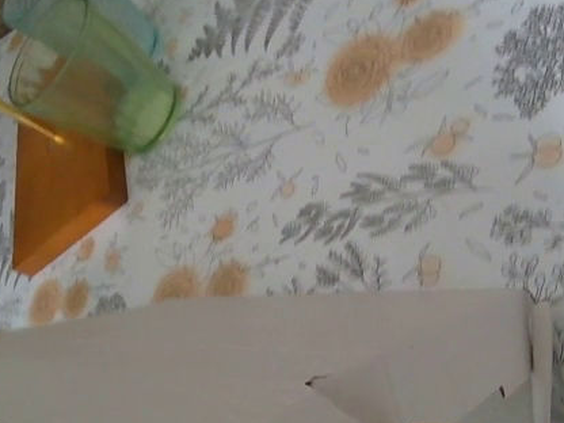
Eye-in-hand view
**Which way should I slide the crop box to centre the green cup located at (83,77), right or left? Answer in JSON.**
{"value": "left"}

**Which side should I shove the green cup from, right or left, so it slides out of the frame across the closer side edge? Answer in JSON.**
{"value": "right"}

**If you counted objects on each side of the photo's vertical midline, which side's count, left or right, would include the wooden block located at (71,185)? Answer in JSON.**
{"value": "left"}

**If paint floods the photo upward from the bottom, does the green cup stay clear of it longer than the wooden block located at (71,185)? Answer in JSON.**
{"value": "yes"}

